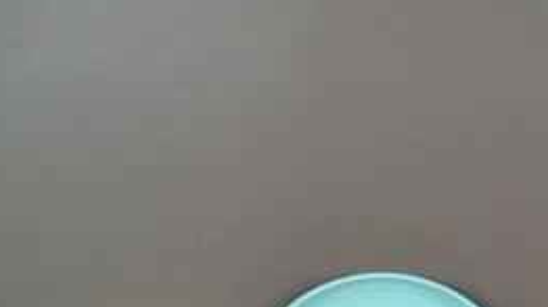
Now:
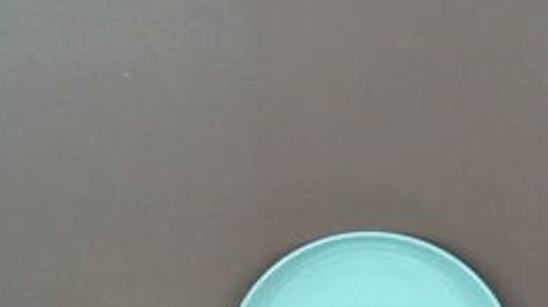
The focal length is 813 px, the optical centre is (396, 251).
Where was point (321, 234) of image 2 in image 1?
[352, 271]
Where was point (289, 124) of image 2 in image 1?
[335, 160]
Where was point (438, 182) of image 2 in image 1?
[472, 234]
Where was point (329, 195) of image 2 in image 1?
[365, 233]
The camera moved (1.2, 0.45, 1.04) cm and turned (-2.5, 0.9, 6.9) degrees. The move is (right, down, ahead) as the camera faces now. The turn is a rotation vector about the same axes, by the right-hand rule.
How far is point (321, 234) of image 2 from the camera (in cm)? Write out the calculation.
Match in image 1: (352, 271)
Lens distortion: small
Corrected for the turn = (352, 271) rotated by (2.5, -0.9, -6.9) degrees = (340, 242)
Parallax in x = 340 - 321 = 19 px
Pixels from centre = 340 - 396 = -56 px
Depth = (focal length * move right - pixels from centre * move ahead) / parallax = (813 * 1.2 - (-56) * 1.04) / 19 = (975.6 - (-58.24)) / 19 = 1033.84 / 19 = 54.4 cm
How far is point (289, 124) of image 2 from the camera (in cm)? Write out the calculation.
Match in image 1: (335, 160)
Lens distortion: small
Corrected for the turn = (335, 160) rotated by (2.5, -0.9, -6.9) degrees = (309, 133)
Parallax in x = 309 - 289 = 20 px
Pixels from centre = 309 - 396 = -87 px
Depth = (focal length * move right - pixels from centre * move ahead) / parallax = (813 * 1.2 - (-87) * 1.04) / 20 = (975.6 - (-90.48)) / 20 = 1066.08 / 20 = 53.3 cm
